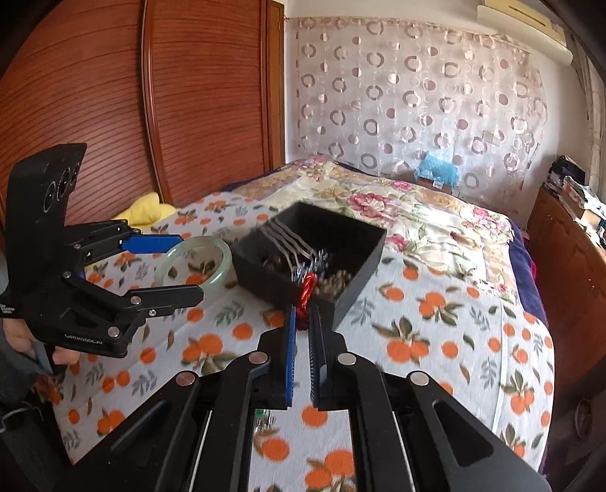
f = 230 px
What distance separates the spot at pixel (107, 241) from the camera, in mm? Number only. 147
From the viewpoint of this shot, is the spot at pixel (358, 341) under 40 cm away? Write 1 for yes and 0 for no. 1
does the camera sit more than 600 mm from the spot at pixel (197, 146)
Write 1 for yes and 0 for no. 1
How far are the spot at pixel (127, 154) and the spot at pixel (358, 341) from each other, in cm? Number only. 97.6
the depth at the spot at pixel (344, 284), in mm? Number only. 259
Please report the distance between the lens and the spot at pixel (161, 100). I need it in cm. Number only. 64.6
